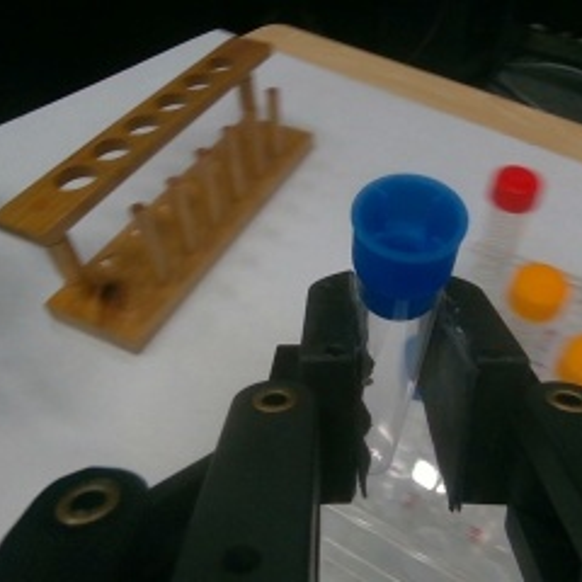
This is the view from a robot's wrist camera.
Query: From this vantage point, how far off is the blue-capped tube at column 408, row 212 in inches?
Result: Maybe 2.5 in.
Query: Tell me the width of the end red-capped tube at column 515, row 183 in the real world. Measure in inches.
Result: That'd be about 0.7 in.
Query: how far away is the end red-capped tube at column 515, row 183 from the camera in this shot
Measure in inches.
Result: Roughly 8.5 in from the viewpoint.
